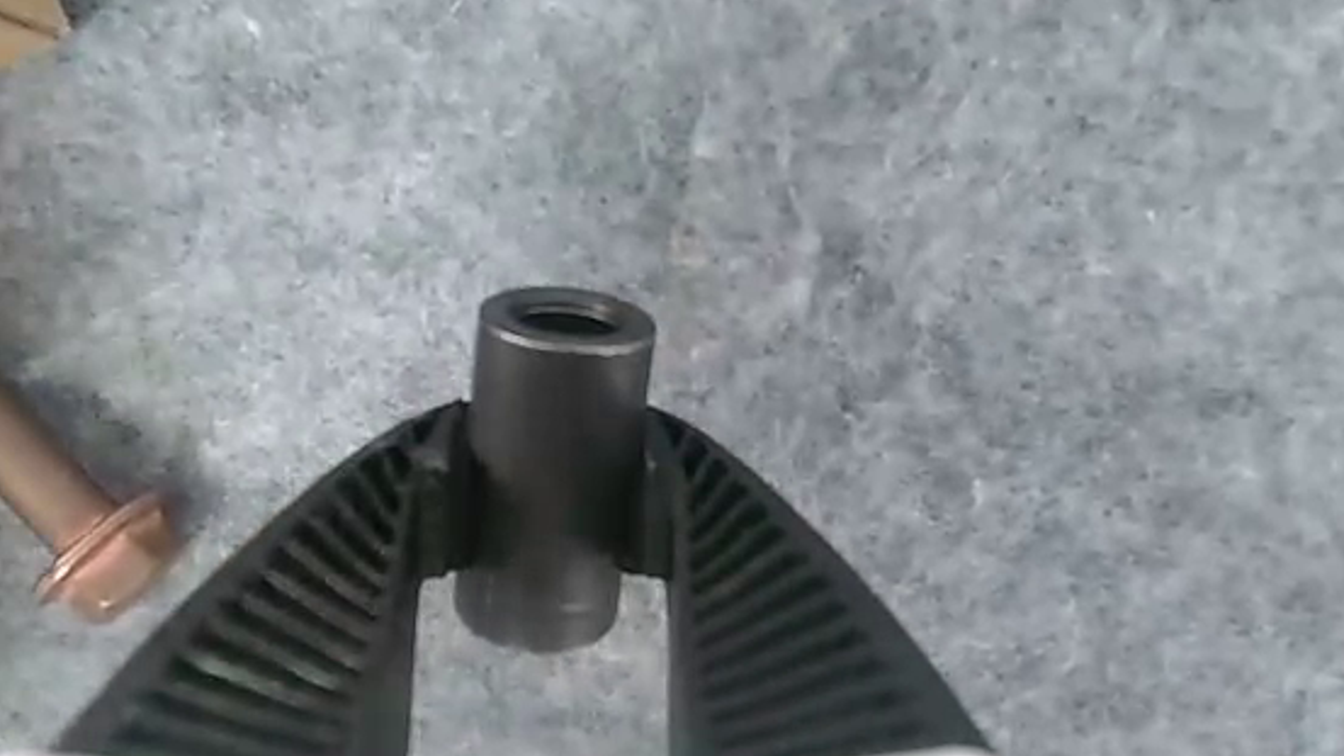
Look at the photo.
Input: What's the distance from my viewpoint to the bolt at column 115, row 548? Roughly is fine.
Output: 15 centimeters
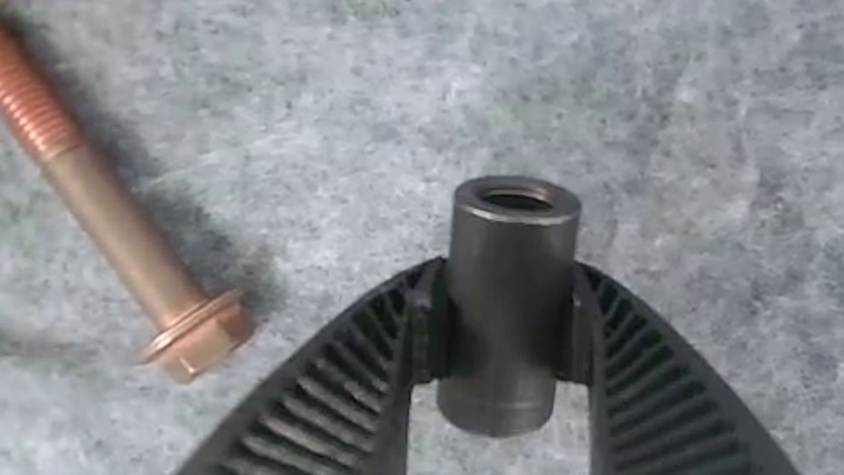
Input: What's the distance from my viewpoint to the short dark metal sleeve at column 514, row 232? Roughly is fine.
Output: 12 centimeters
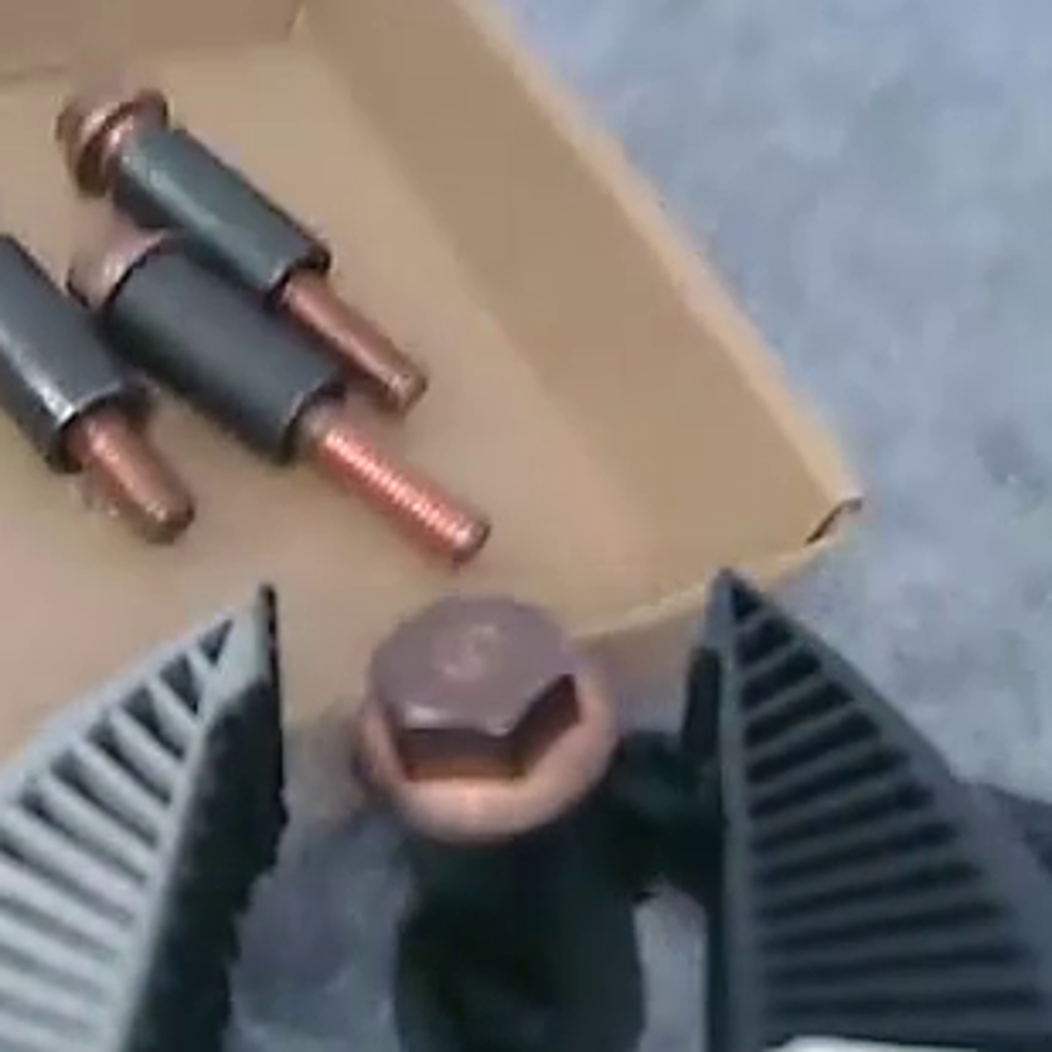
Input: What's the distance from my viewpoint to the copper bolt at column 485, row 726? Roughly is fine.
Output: 12 centimeters
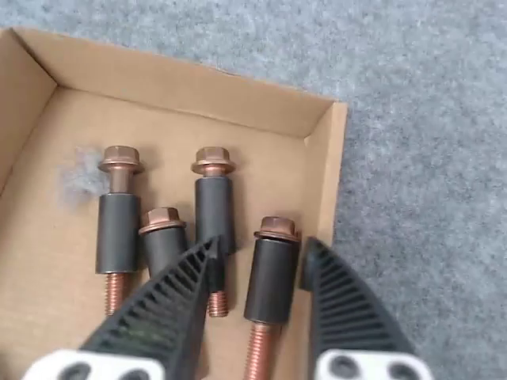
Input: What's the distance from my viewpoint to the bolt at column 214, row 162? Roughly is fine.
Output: 19 centimeters
